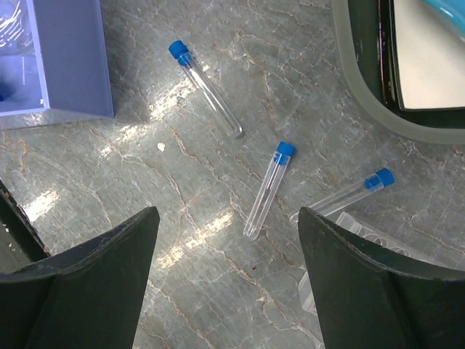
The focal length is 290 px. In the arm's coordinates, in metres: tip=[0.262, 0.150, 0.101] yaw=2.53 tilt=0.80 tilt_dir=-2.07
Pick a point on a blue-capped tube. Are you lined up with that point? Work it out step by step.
Blue-capped tube: at (285, 152)
Where the gripper would land if lowered vertically: (240, 191)
Offset right in the image ≈ 0.036 m
Offset up in the image ≈ 0.032 m
Image right, in the arm's axes = (cos(yaw), sin(yaw)) = (cos(2.53), sin(2.53)) = (-0.819, 0.574)
Image up, in the arm's axes = (-sin(yaw), cos(yaw)) = (-0.574, -0.819)
Move = offset right · image right + offset up · image up = 0.036 · (-0.819, 0.574) + 0.032 · (-0.574, -0.819) = (-0.048, -0.006) m
Goal = tip + move = (0.262, 0.150) + (-0.048, -0.006) = (0.214, 0.144) m
Length of the move = √((-0.048)² + (-0.006)²) = 0.048 m
Lined up (within 0.02 m)? 0.048 ≥ 0.02, so no
